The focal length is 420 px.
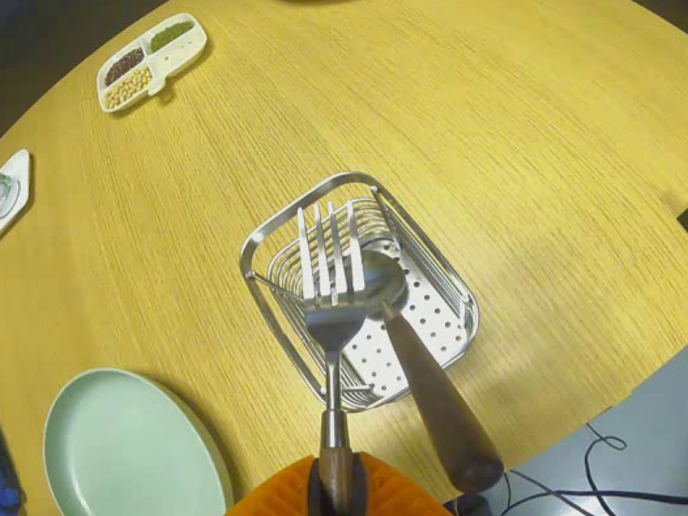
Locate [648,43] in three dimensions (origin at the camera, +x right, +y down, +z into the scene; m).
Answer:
(0.286, -0.241, 0.262)

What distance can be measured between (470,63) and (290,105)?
157mm

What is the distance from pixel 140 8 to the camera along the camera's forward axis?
18.94 inches

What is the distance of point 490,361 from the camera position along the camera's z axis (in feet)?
0.754

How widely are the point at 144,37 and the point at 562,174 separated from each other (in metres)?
0.525

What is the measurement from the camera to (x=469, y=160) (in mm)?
274

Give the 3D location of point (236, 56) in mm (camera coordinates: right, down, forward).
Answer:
(-110, -243, 382)

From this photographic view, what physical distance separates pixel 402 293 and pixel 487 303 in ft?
0.172

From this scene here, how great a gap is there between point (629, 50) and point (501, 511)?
1037 millimetres

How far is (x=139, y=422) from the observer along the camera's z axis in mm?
271

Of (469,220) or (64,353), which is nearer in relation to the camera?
(469,220)

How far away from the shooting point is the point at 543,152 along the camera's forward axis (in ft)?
0.856

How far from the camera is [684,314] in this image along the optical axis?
0.198 metres

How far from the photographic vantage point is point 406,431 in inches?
9.14

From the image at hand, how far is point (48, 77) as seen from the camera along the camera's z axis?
481 millimetres

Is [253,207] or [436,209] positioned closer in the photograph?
[436,209]

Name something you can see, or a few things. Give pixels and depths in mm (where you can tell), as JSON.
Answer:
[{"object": "pale green plate", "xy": [132, 461], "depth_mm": 263}, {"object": "wooden table", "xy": [539, 148], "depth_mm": 262}, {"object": "spoon", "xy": [424, 371]}, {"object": "wire cutlery holder", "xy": [435, 312]}]

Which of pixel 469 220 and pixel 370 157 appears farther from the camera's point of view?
pixel 370 157
